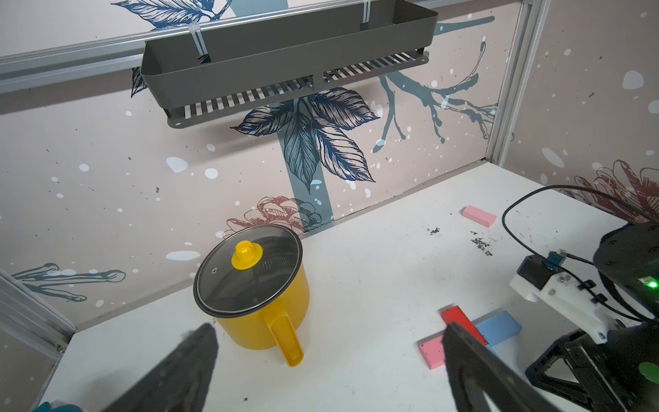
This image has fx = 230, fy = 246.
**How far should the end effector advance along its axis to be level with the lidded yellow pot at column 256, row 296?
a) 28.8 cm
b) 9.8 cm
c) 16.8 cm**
c

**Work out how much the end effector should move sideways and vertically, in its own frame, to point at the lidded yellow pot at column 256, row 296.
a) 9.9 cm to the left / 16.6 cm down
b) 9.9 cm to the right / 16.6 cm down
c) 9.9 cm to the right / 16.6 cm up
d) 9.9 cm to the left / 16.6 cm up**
a

